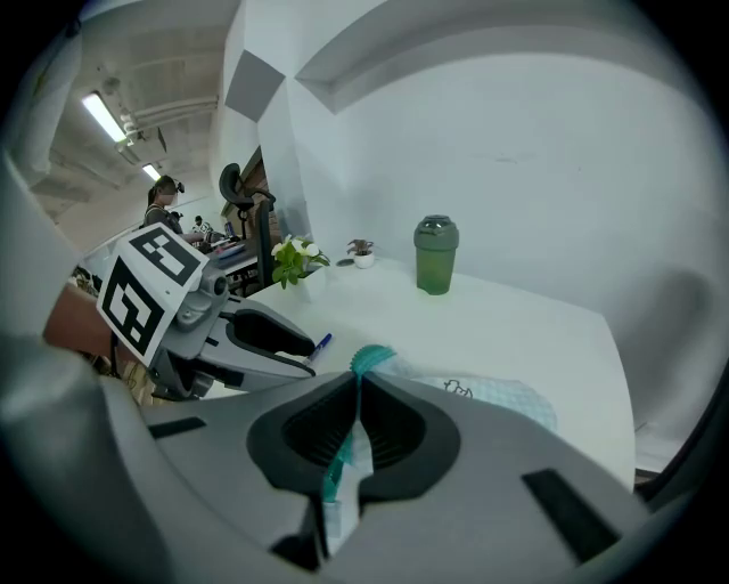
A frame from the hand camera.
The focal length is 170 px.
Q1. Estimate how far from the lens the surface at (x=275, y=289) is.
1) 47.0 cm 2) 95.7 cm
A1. 1)

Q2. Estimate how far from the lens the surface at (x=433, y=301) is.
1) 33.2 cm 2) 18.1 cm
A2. 1)

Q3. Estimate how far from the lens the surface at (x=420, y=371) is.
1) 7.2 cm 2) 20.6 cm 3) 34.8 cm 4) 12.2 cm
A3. 2)

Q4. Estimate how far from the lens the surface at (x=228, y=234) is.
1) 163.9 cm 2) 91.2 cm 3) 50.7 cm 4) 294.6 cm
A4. 4)

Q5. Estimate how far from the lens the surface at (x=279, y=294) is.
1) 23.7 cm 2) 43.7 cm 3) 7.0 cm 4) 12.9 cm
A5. 2)

